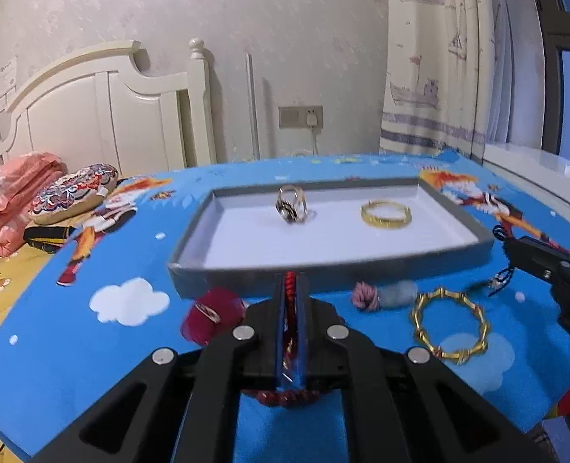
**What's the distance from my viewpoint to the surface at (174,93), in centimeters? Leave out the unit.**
82.6

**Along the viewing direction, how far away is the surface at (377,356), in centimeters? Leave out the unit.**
6.5

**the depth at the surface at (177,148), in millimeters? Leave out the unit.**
938

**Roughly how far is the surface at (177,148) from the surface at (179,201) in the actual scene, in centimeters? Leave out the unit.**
67.3

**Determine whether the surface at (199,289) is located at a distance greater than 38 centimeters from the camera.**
No

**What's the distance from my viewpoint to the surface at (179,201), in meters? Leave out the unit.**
0.386

